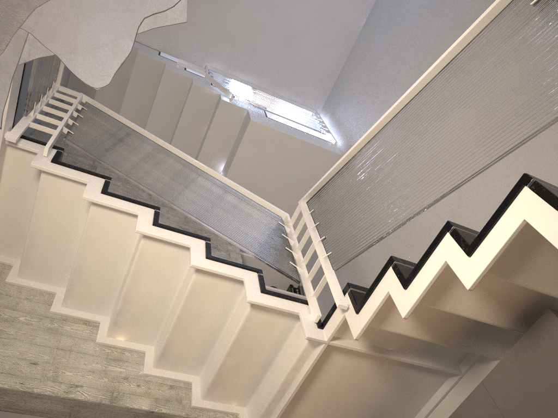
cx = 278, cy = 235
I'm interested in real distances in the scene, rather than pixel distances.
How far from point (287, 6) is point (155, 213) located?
3.62 metres

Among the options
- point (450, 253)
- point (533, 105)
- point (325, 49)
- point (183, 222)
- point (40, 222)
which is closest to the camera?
point (533, 105)

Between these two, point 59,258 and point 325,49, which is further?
point 325,49

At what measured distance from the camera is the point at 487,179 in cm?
296

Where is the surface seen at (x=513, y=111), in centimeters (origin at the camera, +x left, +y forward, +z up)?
(-77, 157, 41)

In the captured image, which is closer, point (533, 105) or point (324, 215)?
point (533, 105)

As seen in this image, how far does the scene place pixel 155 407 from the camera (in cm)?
265

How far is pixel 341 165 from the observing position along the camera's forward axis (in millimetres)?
2687

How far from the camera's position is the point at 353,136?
4.88m

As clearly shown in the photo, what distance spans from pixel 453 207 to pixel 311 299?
128 cm

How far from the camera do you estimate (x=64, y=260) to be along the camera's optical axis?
295 cm

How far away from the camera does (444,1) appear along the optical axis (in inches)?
158

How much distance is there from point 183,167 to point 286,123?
13.7ft

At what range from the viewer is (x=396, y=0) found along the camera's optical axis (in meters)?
4.86

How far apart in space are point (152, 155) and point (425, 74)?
5.88 feet

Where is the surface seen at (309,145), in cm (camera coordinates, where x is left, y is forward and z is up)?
(-31, 490, 92)

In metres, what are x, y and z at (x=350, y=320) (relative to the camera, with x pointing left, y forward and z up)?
(-0.33, 2.23, -0.39)

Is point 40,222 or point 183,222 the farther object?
point 183,222

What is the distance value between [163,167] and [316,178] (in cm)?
236

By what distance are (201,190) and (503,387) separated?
77.5 inches

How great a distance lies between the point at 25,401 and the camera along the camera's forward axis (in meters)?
2.45

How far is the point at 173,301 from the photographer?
2812 mm

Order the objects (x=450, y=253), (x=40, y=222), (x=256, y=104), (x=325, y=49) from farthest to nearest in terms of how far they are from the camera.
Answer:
(x=325, y=49) > (x=256, y=104) > (x=40, y=222) > (x=450, y=253)
